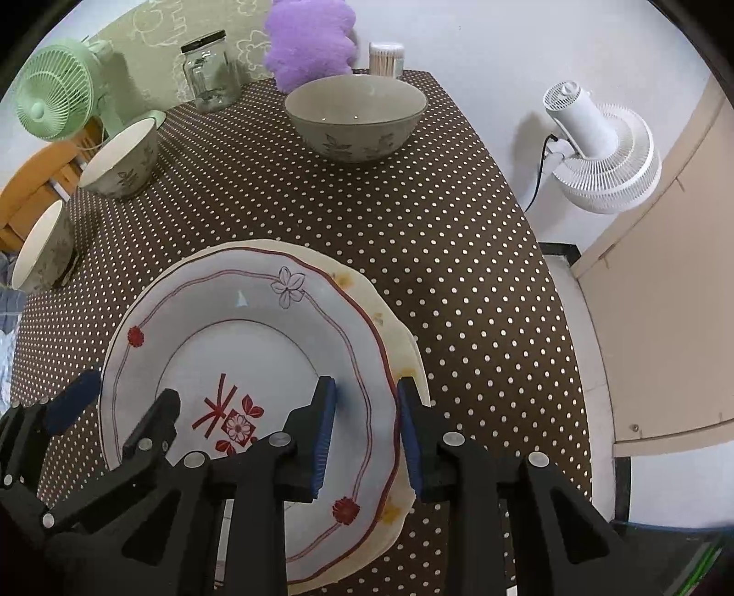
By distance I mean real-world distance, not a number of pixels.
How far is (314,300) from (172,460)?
0.121 metres

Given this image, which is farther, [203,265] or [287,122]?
[287,122]

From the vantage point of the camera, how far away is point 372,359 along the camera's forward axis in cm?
11.5

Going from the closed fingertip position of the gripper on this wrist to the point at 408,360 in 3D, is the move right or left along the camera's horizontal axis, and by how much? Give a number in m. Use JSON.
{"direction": "right", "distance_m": 0.019}

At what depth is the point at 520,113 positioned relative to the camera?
46.9cm

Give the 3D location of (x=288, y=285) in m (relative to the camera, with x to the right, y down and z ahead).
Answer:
(-0.037, -0.014, 0.132)

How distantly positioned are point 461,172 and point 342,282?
0.202 metres

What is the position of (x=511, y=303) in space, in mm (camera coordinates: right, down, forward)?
(111, -8, 194)

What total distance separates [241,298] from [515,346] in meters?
0.181

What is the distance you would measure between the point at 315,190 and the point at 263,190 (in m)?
0.052

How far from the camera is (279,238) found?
8.39 inches

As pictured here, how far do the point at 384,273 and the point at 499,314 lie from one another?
90 mm

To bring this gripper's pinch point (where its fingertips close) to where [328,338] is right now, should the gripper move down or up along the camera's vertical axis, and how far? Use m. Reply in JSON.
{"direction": "up", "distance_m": 0.025}

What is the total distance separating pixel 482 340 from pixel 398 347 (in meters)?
0.087

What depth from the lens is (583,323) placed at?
3.168 feet

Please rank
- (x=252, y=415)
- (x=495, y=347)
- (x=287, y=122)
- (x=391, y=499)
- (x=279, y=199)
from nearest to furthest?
1. (x=391, y=499)
2. (x=252, y=415)
3. (x=495, y=347)
4. (x=279, y=199)
5. (x=287, y=122)

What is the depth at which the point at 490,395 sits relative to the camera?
0.551 feet

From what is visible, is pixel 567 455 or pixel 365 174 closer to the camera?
pixel 567 455

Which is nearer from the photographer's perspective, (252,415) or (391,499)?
(391,499)

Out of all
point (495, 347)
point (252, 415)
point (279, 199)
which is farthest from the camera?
point (279, 199)

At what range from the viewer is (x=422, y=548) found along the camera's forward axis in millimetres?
129

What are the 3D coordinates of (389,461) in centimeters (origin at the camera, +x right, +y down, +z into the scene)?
(0.9, 5.5, 9.5)

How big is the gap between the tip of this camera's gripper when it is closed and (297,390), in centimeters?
3.6

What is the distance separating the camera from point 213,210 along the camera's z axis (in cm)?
22.8

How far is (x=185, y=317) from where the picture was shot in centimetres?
13.8

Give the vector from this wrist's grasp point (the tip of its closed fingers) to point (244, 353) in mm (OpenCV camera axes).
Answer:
(-65, -15, 11)

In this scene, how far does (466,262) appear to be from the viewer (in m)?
0.207
